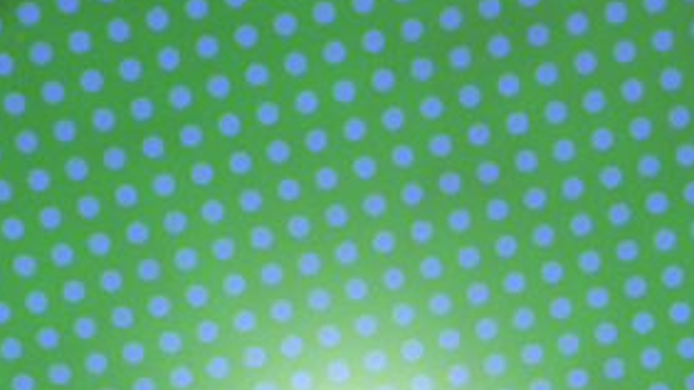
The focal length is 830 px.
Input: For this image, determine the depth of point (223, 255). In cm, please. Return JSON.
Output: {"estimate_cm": 20.5}
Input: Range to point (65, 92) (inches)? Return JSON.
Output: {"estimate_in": 7.5}
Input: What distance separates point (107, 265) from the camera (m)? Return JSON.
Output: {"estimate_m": 0.199}
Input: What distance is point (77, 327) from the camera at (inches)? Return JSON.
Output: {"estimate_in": 7.8}
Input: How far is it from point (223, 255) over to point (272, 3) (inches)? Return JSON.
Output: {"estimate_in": 2.5}
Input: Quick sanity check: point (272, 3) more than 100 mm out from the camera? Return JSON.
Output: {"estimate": true}
